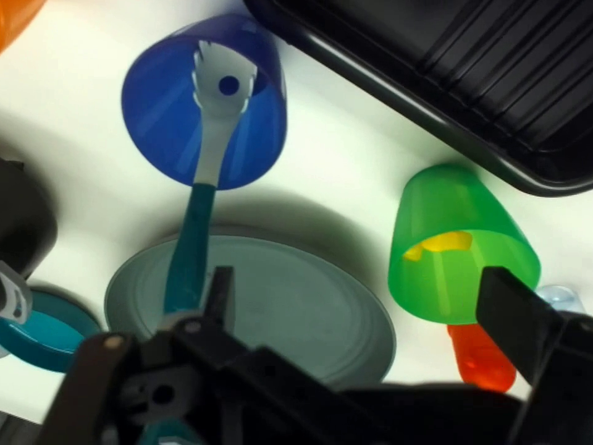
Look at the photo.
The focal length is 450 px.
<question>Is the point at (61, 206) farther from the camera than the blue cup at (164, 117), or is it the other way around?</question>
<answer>the point at (61, 206)</answer>
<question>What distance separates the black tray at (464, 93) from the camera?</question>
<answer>26.5 centimetres</answer>
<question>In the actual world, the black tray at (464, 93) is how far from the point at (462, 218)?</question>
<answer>7.6 centimetres</answer>
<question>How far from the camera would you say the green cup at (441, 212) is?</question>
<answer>24.9 centimetres</answer>
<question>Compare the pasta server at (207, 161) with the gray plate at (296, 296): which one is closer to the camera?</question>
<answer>the pasta server</answer>
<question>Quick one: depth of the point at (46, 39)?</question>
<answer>26.6 centimetres</answer>
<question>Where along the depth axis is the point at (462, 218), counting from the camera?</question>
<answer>24.1 centimetres</answer>
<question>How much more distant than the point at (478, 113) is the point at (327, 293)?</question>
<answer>11.6 centimetres</answer>
